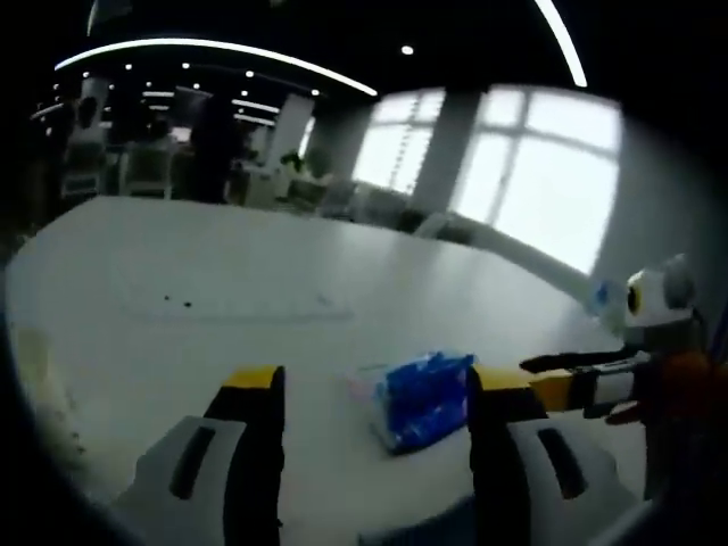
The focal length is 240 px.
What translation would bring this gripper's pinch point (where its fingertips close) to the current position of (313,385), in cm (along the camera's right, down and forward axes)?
(-5.5, 6.1, 8.0)

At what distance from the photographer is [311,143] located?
5.267m

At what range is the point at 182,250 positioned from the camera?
334 millimetres

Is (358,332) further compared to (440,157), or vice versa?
(440,157)

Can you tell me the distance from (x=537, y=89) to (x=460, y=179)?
1.506m

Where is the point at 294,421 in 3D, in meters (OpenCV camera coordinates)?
(-0.065, 0.125, 0.159)

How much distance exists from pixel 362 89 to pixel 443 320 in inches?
168.20

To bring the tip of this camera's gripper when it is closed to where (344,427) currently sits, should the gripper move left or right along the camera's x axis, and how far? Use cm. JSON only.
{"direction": "left", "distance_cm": 2.3}

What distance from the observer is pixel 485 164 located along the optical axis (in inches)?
89.25

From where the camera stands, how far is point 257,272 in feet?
1.210

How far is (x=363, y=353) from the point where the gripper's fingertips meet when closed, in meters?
0.158

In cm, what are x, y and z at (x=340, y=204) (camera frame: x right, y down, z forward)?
(-34.7, -65.0, 244.1)

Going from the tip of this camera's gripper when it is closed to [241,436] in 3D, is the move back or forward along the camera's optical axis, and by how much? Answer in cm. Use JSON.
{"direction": "back", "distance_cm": 7.2}

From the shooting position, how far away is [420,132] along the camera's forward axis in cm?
301.0

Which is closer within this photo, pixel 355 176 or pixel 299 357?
pixel 299 357

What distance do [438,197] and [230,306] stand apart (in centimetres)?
276.0

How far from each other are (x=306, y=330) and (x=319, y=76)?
525.3 cm

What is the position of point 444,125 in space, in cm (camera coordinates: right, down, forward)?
(89.5, -180.3, 262.7)

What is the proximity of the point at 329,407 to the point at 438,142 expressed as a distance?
3.159 m

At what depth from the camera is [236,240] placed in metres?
0.454

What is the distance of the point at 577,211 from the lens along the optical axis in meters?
1.501

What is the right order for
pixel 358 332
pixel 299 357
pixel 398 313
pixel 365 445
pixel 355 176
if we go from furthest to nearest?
pixel 355 176 > pixel 398 313 > pixel 358 332 > pixel 299 357 > pixel 365 445

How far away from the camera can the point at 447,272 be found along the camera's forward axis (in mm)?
732

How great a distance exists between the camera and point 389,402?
17.3 cm

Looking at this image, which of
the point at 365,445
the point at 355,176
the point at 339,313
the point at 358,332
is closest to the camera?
the point at 365,445

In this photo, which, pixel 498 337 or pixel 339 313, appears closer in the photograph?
pixel 339 313

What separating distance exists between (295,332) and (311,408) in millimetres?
107
